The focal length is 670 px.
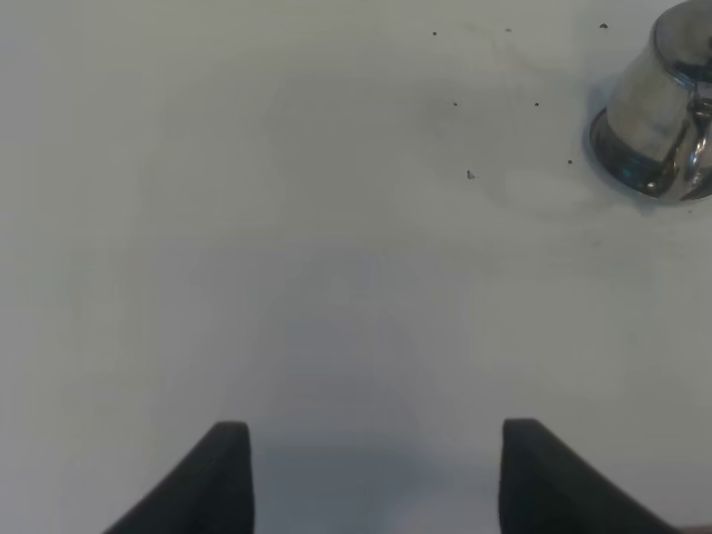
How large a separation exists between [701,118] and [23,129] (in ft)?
1.478

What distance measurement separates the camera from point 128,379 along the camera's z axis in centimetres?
39.1

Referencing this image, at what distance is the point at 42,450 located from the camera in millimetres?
371

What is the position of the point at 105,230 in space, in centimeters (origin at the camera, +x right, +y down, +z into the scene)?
(-16.3, -2.2, 44.6)

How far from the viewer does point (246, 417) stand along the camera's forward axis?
1.240 feet

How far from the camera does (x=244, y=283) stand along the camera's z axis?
423mm

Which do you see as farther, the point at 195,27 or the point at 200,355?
the point at 195,27

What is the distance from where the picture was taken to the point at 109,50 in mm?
536

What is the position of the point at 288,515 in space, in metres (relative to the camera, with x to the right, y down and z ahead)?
(-0.034, 0.129, 0.350)

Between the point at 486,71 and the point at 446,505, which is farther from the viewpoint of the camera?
the point at 486,71

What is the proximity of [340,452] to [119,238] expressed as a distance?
202 millimetres

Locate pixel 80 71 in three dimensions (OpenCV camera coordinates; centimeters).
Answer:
(-21.0, -14.8, 52.4)

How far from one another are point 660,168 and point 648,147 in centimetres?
1.6

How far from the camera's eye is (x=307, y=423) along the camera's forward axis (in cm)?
37.6

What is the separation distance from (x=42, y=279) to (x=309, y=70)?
24.4cm

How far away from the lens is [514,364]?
0.392 meters

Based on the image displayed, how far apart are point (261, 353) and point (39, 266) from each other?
0.158 metres

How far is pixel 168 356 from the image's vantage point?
1.307ft

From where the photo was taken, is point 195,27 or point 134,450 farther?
point 195,27

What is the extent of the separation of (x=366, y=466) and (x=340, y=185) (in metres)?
0.191

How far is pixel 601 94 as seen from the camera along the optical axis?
1.646ft
